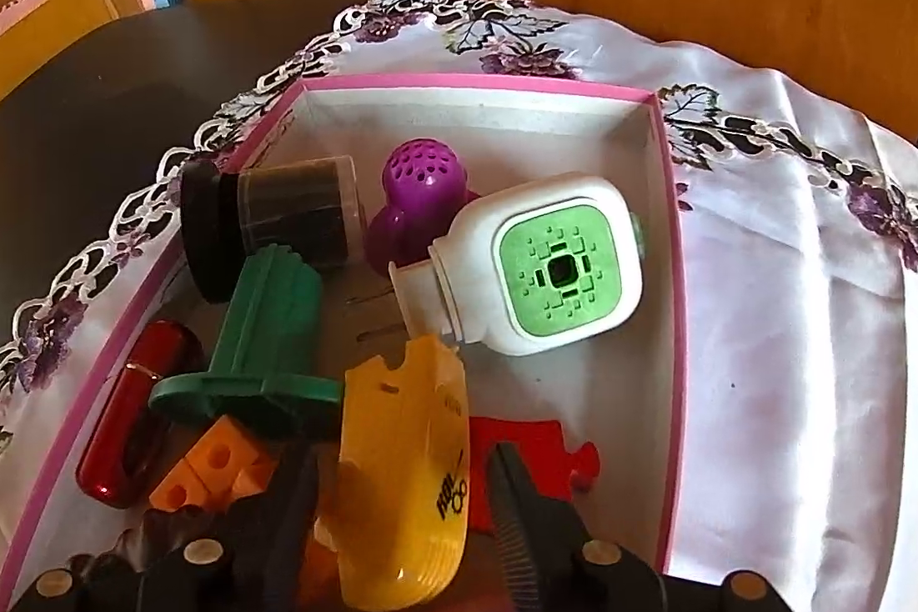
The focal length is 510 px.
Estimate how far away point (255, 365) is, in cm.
14.7
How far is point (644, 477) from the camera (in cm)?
13.3
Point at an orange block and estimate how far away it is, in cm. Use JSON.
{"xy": [213, 470], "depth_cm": 14.1}
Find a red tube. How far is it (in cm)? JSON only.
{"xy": [137, 420], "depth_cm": 16.0}
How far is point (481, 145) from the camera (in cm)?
23.8
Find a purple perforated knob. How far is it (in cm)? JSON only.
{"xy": [421, 203], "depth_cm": 17.9}
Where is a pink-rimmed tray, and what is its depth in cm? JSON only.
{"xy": [677, 320], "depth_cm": 13.7}
